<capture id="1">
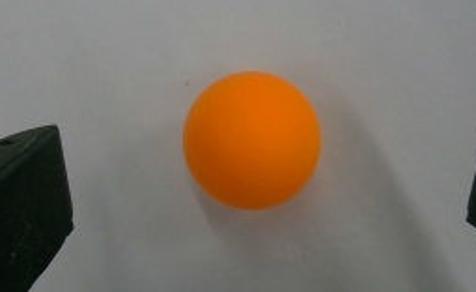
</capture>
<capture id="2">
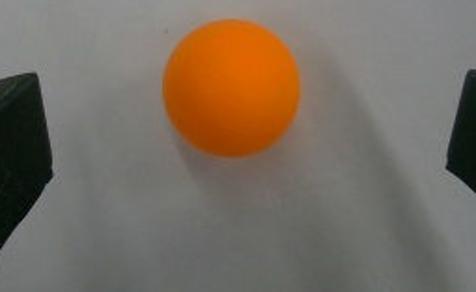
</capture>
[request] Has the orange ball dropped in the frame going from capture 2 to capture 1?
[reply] yes
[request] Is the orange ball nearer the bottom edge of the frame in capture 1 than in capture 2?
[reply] yes
